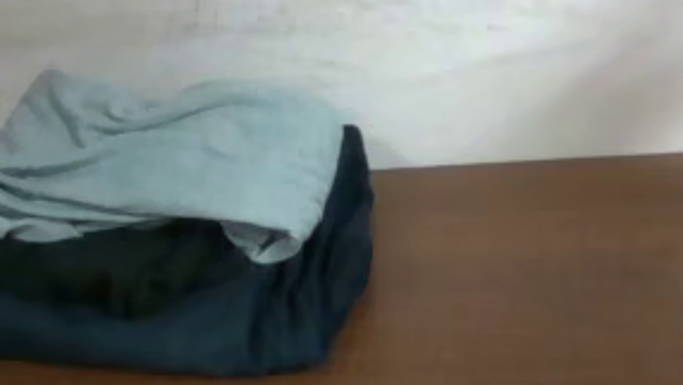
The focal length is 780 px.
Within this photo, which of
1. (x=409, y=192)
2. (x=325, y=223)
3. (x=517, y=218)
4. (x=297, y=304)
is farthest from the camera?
(x=409, y=192)

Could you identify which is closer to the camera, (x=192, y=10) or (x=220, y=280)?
(x=220, y=280)

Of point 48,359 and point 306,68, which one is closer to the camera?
point 48,359

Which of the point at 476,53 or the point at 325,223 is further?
the point at 476,53

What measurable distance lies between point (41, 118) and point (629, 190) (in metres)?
0.398

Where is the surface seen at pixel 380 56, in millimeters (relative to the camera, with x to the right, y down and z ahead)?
(30, -101, 595)

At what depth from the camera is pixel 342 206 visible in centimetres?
48.6

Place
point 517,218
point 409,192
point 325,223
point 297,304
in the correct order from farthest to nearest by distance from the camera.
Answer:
point 409,192 > point 517,218 > point 325,223 > point 297,304

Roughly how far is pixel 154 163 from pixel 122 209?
3.4 cm

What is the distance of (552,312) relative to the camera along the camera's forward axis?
0.425m

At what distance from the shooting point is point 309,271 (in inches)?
16.68

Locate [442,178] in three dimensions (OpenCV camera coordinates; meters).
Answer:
(0.079, -0.010, 0.601)

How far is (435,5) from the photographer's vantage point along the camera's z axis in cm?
57.8

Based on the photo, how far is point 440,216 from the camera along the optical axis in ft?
1.780

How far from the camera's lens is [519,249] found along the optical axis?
490 millimetres

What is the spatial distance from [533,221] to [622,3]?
17.6 cm

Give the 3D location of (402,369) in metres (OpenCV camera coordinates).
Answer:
(0.031, 0.091, 0.390)

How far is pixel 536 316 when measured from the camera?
0.421 metres

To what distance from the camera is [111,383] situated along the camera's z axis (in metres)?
0.404

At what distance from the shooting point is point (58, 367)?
1.386 feet

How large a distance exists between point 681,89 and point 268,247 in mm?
364

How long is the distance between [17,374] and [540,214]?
1.126ft

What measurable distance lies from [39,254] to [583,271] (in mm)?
312
